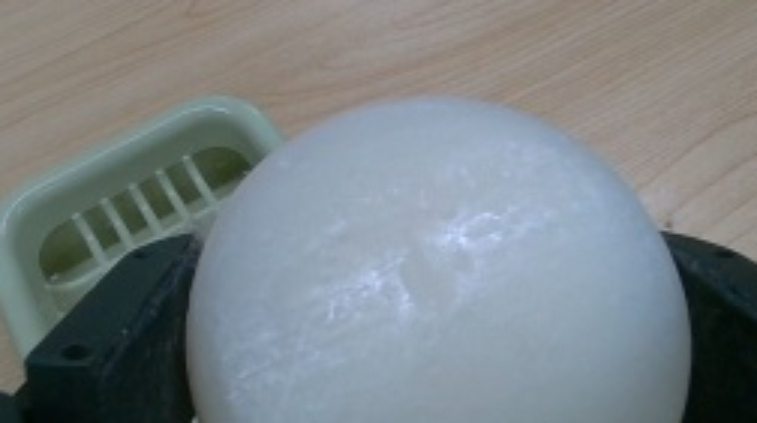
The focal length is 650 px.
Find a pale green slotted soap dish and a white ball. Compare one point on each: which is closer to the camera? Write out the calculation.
Pale green slotted soap dish: pixel (139, 193), depth: about 18.8 cm
White ball: pixel (440, 319), depth: about 7.0 cm
Depths: 7.0 < 18.8
Closer to the camera: white ball
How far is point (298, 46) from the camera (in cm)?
23.9
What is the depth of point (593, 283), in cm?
7.2
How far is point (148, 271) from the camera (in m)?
0.084
